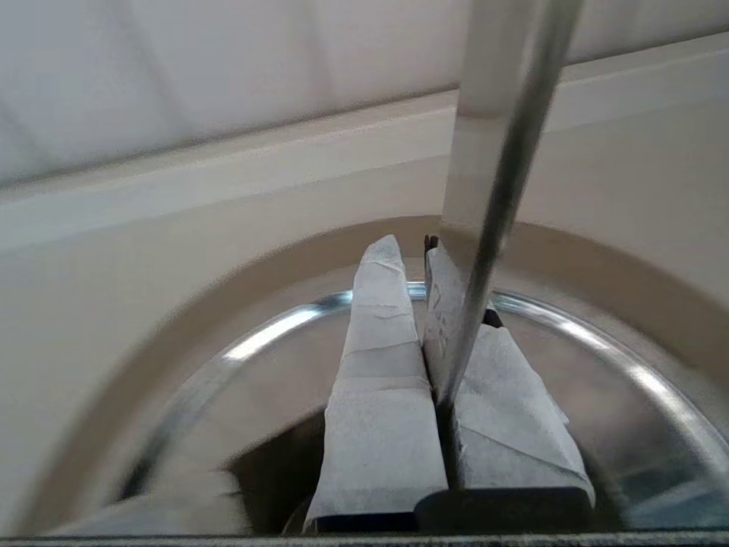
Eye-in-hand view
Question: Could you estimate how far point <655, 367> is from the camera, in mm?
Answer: Roughly 179mm.

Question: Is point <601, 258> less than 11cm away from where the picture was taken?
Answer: No.

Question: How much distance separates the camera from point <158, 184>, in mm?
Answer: Roughly 259mm.

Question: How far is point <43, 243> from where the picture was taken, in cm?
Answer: 27.2cm.

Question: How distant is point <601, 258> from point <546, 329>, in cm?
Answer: About 4.6cm apart.

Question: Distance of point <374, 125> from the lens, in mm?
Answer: It's roughly 250mm from the lens.

